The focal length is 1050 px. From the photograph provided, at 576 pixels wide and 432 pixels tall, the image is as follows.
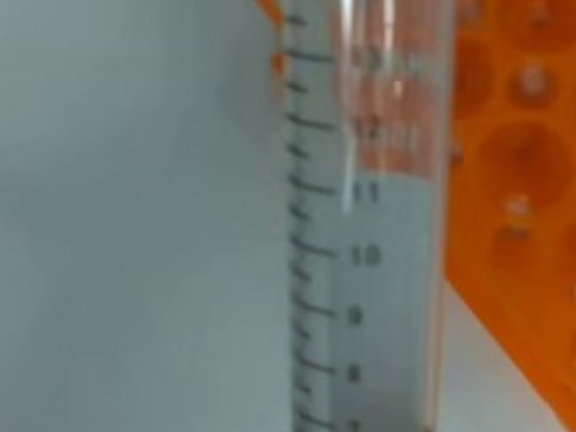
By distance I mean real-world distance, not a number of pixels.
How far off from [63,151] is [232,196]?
2.60 inches

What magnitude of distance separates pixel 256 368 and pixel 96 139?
4.17 inches

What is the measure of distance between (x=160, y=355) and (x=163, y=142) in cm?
7.9

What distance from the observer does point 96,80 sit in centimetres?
39.8

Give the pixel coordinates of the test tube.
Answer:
(365, 284)

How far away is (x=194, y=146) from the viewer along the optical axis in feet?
1.260

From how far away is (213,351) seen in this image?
358 millimetres

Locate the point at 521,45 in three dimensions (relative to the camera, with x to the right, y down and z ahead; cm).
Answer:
(7.7, -5.6, 34.8)

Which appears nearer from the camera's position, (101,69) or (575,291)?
(575,291)

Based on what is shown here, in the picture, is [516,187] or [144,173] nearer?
[516,187]

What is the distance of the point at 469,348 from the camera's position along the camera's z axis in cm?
34.8

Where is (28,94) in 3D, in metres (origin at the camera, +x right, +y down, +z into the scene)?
(-0.096, -0.045, 0.400)

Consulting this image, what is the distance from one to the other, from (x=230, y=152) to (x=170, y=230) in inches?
1.40

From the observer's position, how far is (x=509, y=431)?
0.337 meters

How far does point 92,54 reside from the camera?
402mm

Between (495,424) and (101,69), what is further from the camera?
(101,69)

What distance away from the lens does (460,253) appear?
320mm

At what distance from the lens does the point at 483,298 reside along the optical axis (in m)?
0.329
